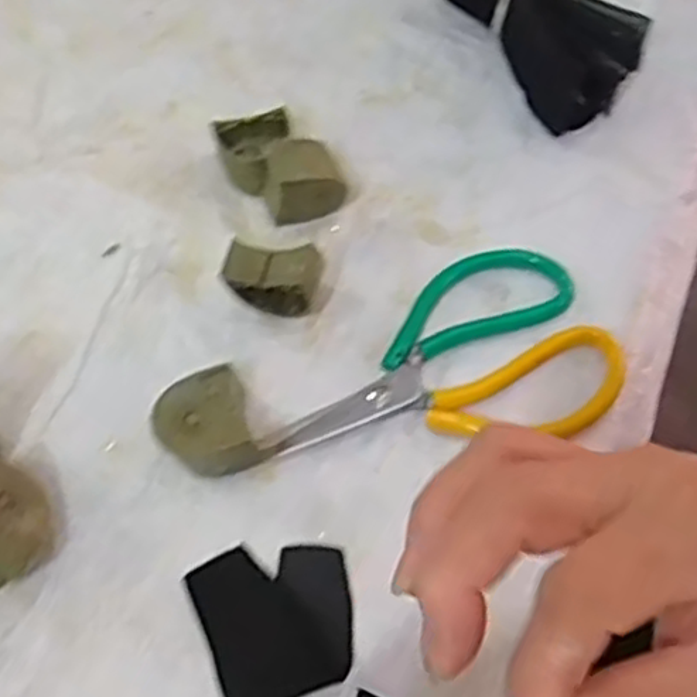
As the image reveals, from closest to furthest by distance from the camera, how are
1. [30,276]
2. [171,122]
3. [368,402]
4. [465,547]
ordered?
[465,547] < [368,402] < [30,276] < [171,122]

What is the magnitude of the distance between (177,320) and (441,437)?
0.152 metres

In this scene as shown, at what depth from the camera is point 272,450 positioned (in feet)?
1.346

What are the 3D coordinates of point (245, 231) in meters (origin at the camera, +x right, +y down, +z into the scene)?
(-0.056, -0.067, 0.475)

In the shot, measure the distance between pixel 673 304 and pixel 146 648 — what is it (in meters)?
0.315

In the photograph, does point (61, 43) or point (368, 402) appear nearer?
point (368, 402)

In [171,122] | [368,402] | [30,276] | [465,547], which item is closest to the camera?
[465,547]

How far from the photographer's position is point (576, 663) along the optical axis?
7.75 inches

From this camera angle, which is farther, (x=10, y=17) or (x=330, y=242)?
(x=10, y=17)

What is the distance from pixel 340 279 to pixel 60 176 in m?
0.172

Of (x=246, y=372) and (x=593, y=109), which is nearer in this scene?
(x=246, y=372)

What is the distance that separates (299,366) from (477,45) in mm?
257

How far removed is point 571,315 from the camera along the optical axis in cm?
44.3

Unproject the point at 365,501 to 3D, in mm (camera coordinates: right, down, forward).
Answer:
(9, 71, 399)

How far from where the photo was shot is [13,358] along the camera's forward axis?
447 mm

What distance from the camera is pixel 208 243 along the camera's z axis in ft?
1.532

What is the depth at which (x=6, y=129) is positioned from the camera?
519 mm

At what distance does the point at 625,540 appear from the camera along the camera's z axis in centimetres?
20.0

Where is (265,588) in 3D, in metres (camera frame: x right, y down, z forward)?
(-0.035, 0.106, 0.382)

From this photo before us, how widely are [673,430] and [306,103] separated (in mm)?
800

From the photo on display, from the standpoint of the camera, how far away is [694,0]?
53.6 centimetres

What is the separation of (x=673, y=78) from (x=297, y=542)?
36.2 centimetres

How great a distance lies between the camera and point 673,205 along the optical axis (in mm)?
473
